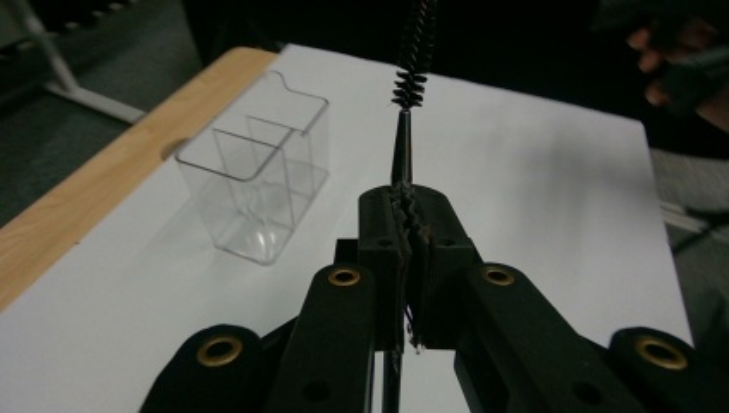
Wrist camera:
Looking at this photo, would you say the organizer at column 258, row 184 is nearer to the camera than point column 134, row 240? yes
